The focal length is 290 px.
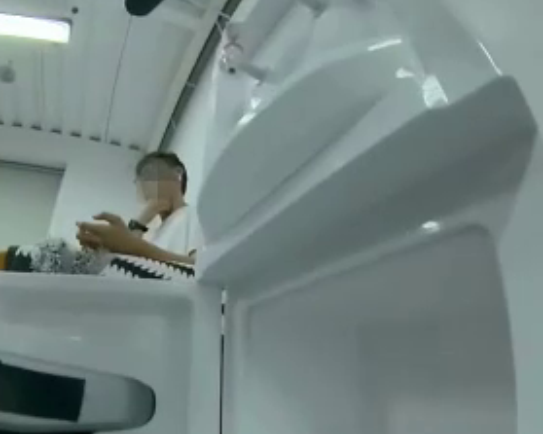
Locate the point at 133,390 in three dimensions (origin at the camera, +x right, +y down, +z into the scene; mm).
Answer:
(-66, 79, 113)

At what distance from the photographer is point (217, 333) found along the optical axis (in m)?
0.27

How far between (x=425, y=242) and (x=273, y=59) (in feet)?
1.00

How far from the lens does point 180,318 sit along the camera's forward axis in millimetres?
288

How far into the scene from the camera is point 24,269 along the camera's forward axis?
0.47m

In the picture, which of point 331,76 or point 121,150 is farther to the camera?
point 121,150

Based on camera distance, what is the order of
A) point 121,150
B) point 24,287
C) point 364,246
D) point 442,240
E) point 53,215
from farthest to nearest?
point 121,150
point 53,215
point 24,287
point 364,246
point 442,240

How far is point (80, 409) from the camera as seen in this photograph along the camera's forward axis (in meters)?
0.09

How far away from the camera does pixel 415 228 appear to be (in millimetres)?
154

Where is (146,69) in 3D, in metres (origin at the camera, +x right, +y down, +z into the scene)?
(-1.091, -1.402, 2.588)

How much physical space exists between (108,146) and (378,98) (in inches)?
150.58

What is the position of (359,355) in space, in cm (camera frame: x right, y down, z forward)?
(10.9, 16.1, 32.1)

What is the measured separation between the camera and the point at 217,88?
42.8cm

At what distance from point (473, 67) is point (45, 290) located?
0.36m

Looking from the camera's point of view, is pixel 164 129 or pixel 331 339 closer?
pixel 331 339

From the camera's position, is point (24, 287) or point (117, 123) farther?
point (117, 123)

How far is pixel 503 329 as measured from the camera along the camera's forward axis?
0.21m

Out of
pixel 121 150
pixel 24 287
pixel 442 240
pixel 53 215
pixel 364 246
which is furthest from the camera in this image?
pixel 121 150

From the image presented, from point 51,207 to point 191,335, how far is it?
347.6 cm

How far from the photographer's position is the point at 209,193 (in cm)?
23.6

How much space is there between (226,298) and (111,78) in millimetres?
3079

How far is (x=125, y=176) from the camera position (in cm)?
325.2

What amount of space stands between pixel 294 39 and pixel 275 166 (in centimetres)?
22.0
